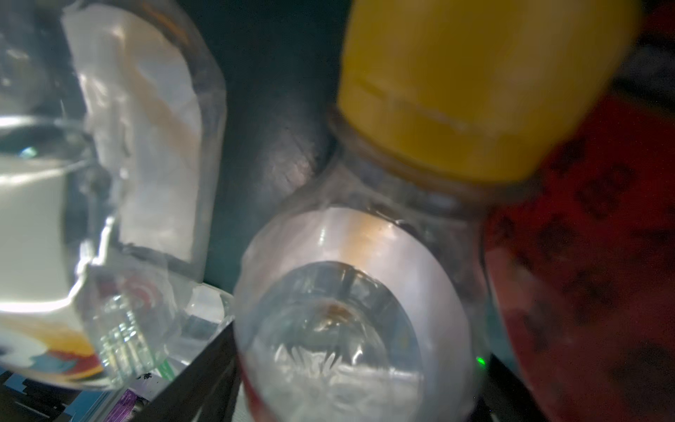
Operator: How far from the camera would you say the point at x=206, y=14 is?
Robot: Maybe 6.5 centimetres.
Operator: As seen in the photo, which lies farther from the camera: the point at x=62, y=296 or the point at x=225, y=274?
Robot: Probably the point at x=225, y=274.
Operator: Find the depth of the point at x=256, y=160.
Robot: Roughly 9.0 centimetres.
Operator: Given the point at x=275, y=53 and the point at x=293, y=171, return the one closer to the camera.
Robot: That would be the point at x=275, y=53.
